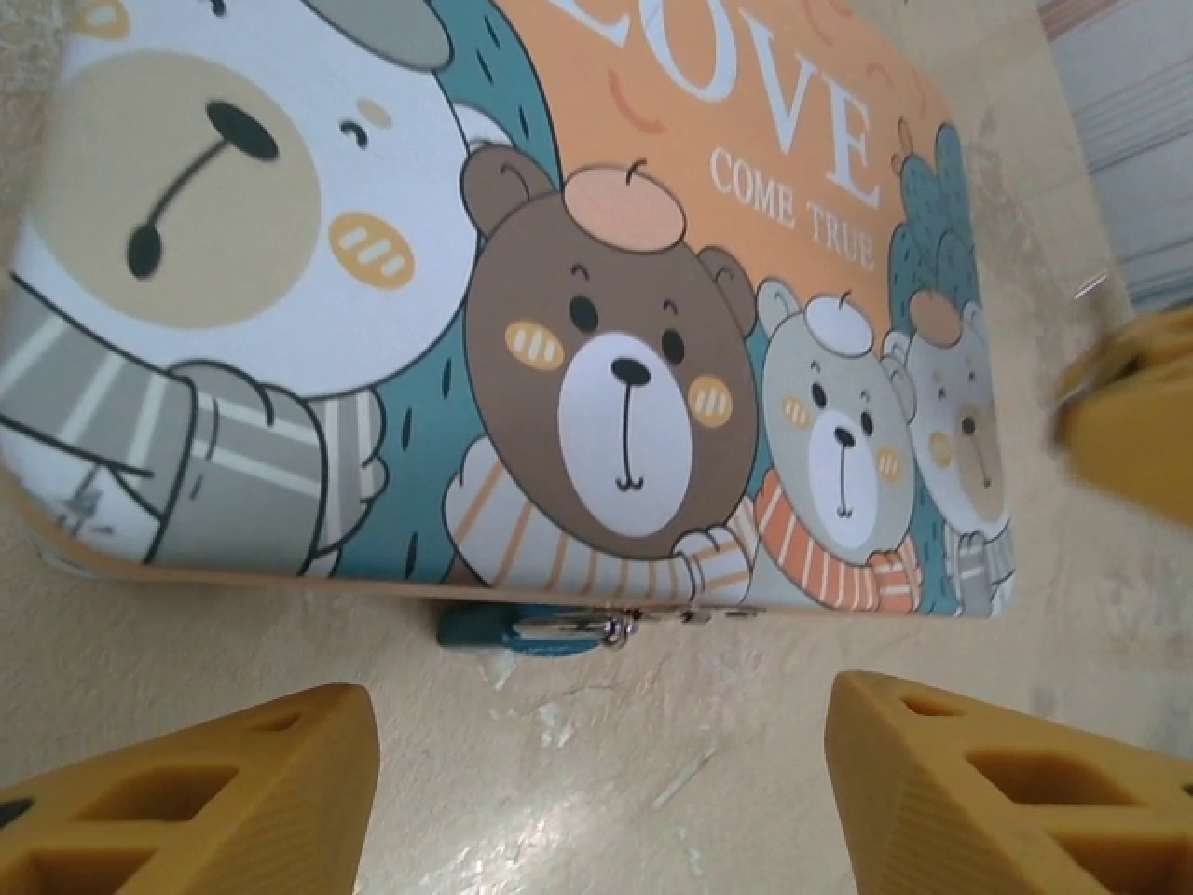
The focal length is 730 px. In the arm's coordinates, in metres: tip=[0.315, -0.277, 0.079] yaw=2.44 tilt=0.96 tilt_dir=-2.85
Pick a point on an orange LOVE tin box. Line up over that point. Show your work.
Orange LOVE tin box: pixel (573, 302)
Where the gripper would land: (394, 691)
Gap right in the picture ≈ -0.013 m (measured in the arm's xy plane; from this camera angle, the point appears right of the landing spot)
Gap up in the picture ≈ 0.048 m
Picture right, in the arm's axes = (cos(yaw), sin(yaw)) = (cos(2.44), sin(2.44)) = (-0.764, 0.645)
Picture up, in the arm's axes = (-sin(yaw), cos(yaw)) = (-0.645, -0.764)
Move = gap right × picture right + gap up × picture up = -0.013 × (-0.764, 0.645) + 0.048 × (-0.645, -0.764) = (-0.021, -0.045) m
New position = tip + move = (0.315, -0.277) + (-0.021, -0.045) = (0.294, -0.322) m
Distance to move = √((-0.021)² + (-0.045)²) = 0.050 m
Lined up before the move (within 0.02 m)? 0.050 ≥ 0.02, so no
